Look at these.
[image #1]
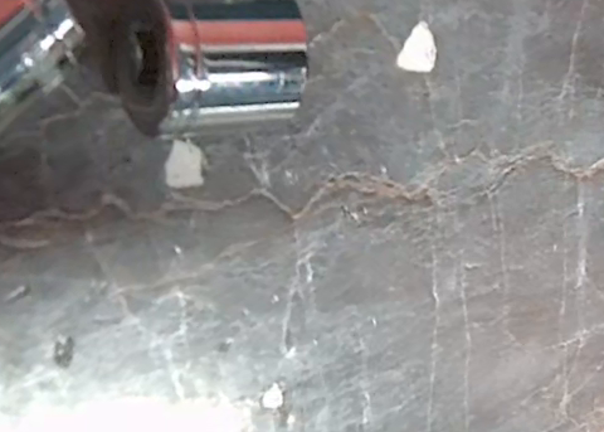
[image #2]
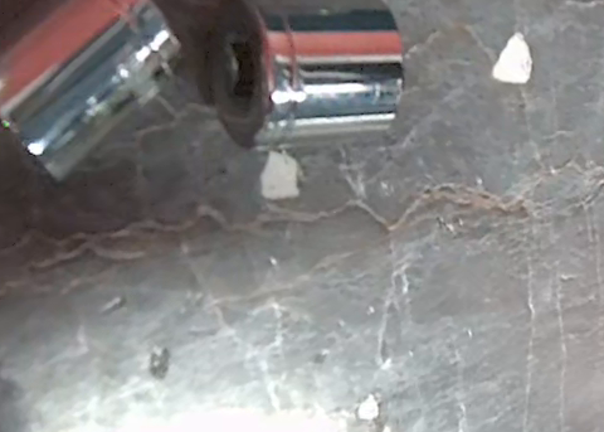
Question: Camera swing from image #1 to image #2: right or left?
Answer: left

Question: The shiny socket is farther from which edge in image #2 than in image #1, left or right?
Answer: left

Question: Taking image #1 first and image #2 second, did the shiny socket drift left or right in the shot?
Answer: right

